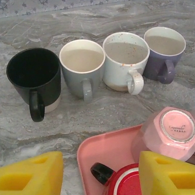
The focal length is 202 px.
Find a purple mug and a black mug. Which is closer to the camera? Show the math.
Purple mug: at (165, 48), depth ~ 44.3 cm
Black mug: at (35, 73), depth ~ 37.8 cm
Depths: 37.8 < 44.3
Closer: black mug
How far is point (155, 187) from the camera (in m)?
0.07
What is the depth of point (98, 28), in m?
0.55
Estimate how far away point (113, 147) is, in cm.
35.6
